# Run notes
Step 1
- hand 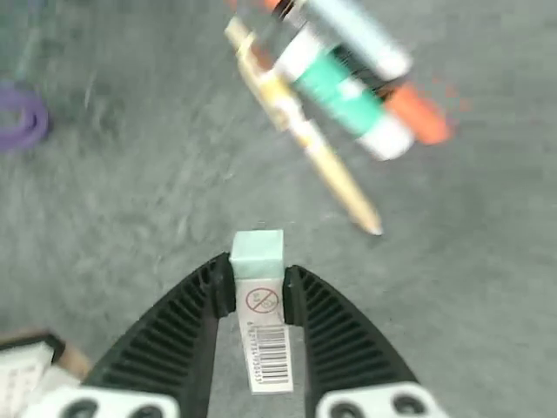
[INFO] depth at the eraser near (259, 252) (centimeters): 12.5
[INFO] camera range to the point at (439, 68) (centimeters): 22.0
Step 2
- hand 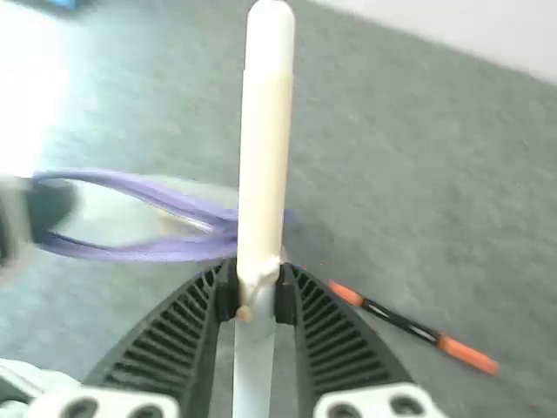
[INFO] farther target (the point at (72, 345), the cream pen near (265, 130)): point at (72, 345)
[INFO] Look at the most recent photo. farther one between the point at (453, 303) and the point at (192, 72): point at (192, 72)
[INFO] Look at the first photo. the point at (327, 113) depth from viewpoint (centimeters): 22.3
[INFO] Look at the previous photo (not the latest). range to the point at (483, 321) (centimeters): 28.6
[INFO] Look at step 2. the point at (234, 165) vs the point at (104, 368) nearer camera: point at (104, 368)
